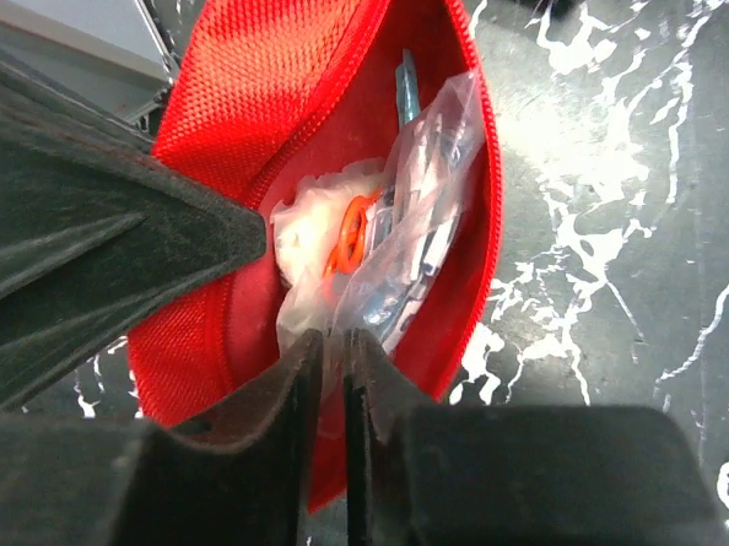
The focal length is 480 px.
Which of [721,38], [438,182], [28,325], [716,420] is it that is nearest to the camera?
[28,325]

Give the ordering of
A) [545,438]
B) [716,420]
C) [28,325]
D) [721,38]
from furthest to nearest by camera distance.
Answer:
[716,420]
[721,38]
[28,325]
[545,438]

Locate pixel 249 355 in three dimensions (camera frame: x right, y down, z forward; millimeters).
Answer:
(-34, 24, 141)

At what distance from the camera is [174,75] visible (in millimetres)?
212

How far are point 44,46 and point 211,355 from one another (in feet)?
0.342

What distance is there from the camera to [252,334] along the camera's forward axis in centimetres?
14.1

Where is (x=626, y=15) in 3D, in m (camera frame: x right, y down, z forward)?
(0.106, -0.104, 0.197)

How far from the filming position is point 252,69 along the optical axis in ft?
0.313

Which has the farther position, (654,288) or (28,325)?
(654,288)

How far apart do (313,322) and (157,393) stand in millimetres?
47

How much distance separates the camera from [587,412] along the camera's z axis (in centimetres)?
3.5

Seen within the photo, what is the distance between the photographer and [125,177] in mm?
89

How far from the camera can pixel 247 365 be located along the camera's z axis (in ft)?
0.462

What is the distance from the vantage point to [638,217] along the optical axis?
21.1cm

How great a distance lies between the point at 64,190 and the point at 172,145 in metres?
0.023

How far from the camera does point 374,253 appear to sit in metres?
0.138

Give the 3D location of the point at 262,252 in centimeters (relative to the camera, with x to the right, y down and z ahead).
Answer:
(-2.6, -0.5, 12.4)

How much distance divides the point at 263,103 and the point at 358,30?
0.024m

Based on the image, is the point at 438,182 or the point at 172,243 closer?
the point at 172,243

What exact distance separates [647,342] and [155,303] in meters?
0.212

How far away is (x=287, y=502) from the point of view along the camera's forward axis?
0.070 metres

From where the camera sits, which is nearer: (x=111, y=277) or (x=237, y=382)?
(x=111, y=277)

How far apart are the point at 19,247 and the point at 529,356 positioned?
206 millimetres
